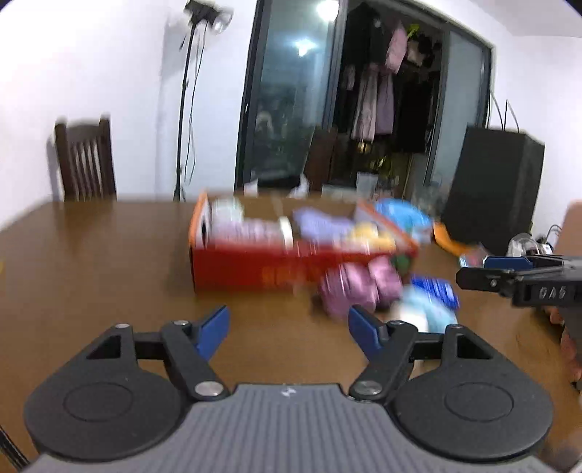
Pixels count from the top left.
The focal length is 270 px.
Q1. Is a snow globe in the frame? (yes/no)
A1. no

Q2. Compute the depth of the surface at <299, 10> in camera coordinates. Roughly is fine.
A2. 148 centimeters

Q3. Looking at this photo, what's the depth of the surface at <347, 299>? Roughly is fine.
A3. 31 centimeters

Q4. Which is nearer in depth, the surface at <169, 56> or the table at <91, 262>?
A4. the table at <91, 262>

